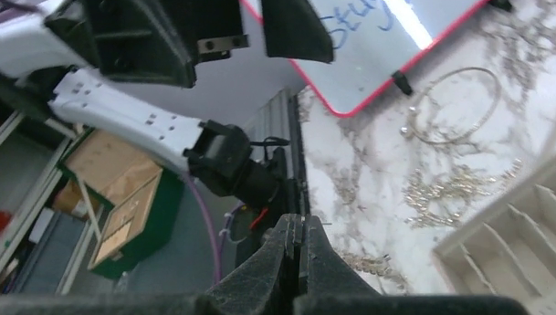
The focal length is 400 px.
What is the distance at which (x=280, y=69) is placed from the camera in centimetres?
81.7

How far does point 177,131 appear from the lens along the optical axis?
55.2cm

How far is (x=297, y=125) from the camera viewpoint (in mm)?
713

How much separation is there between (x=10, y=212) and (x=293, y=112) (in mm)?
2410

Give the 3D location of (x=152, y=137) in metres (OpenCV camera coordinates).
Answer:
(-0.165, -0.026, 0.547)

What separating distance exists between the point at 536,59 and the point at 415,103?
145mm

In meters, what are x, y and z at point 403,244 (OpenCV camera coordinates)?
(0.126, 0.087, 0.386)

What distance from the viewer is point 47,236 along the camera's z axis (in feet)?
7.015

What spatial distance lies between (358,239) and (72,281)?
6.839ft

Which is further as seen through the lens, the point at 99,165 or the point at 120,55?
the point at 99,165

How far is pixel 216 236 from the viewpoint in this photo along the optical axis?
694mm

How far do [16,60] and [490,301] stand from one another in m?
0.562

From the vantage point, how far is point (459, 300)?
0.031m

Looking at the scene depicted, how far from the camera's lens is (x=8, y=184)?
2586 millimetres

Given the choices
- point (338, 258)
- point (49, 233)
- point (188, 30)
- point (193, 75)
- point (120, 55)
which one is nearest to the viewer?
point (338, 258)

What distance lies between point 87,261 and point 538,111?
2.524m

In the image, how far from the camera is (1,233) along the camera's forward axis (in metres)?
2.319

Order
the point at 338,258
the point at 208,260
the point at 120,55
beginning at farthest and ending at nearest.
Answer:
the point at 208,260
the point at 120,55
the point at 338,258

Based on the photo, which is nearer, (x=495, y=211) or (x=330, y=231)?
(x=495, y=211)

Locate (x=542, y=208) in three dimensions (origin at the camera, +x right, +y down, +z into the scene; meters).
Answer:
(0.171, 0.033, 0.237)

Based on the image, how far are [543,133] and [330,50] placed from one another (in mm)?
239

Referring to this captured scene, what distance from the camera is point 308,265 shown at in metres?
0.091

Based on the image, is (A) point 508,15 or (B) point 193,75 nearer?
(B) point 193,75
